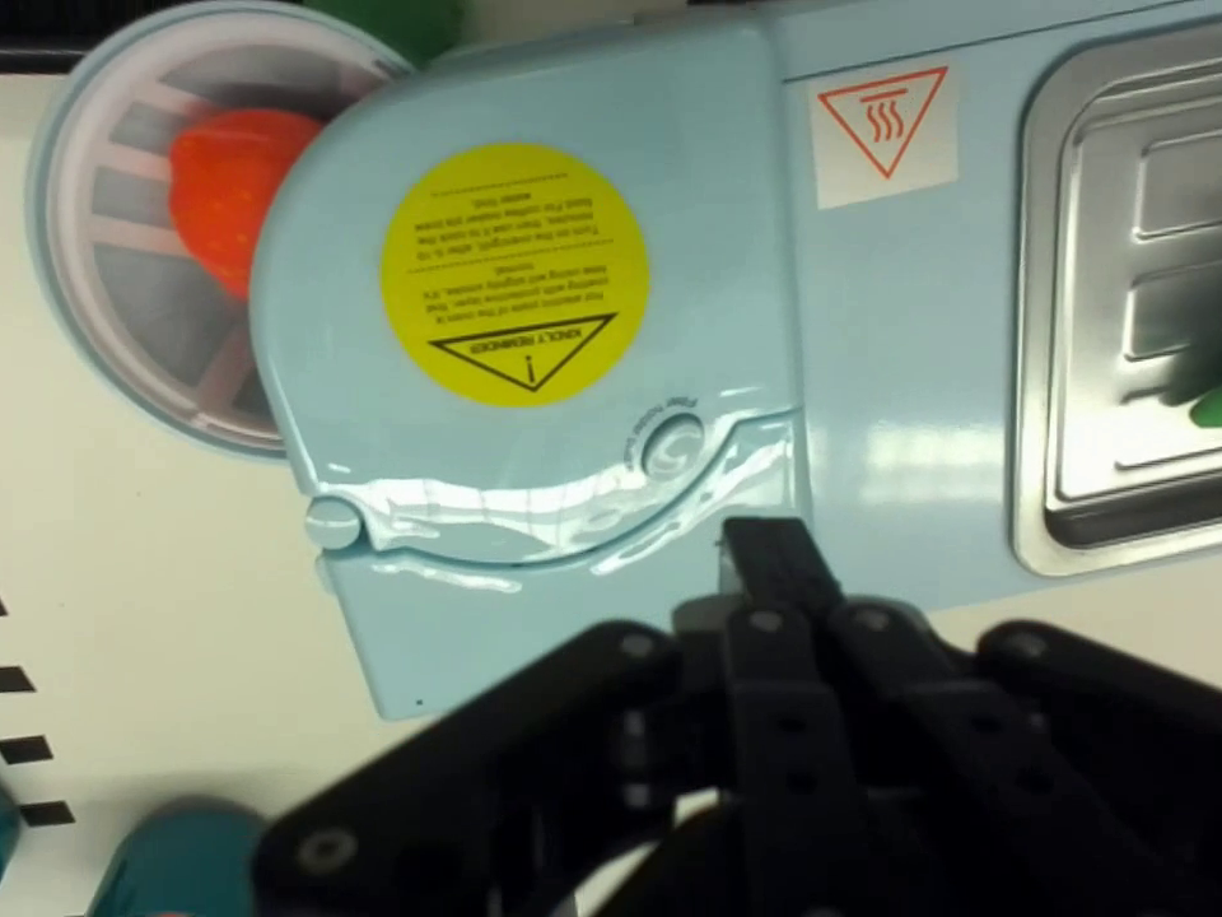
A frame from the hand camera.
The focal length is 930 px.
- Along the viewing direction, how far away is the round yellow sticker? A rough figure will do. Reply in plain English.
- 23 centimeters.
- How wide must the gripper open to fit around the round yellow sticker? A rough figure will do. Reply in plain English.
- Maybe 6 centimeters.
